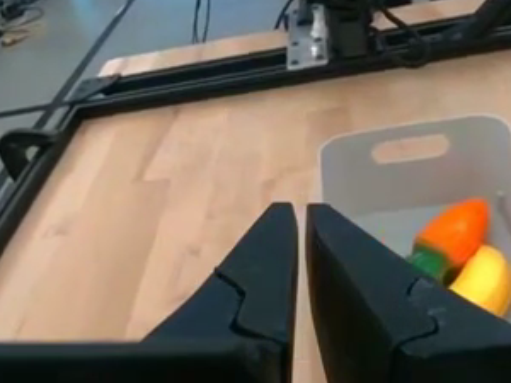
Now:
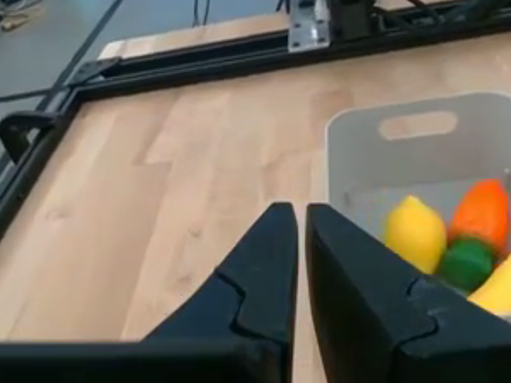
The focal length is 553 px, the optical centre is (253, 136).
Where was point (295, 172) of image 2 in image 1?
[293, 190]
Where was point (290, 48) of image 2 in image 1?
[289, 66]
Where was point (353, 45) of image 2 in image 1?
[351, 63]
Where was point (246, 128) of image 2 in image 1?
[244, 146]
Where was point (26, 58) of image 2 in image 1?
[26, 73]
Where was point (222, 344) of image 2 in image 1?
on the gripper
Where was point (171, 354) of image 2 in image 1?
on the gripper
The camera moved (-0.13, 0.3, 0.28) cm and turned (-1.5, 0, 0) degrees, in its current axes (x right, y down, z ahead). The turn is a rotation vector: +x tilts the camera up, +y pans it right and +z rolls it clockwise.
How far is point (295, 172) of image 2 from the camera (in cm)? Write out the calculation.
Same point in image 1: (293, 190)
Lens distortion: small
With the camera's turn undone = (293, 190) rotated by (1.5, 0, 0) degrees = (293, 175)
Shift in y = 175 - 172 = 3 px, too small to triangulate
Estimated depth ≈ 50.9 cm
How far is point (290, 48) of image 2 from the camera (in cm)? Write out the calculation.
Same point in image 1: (289, 66)
Lens distortion: small
With the camera's turn undone = (289, 66) rotated by (1.5, 0, 0) degrees = (289, 51)
Shift in y = 51 - 48 = 3 px, too small to triangulate
Estimated depth ≈ 66.7 cm
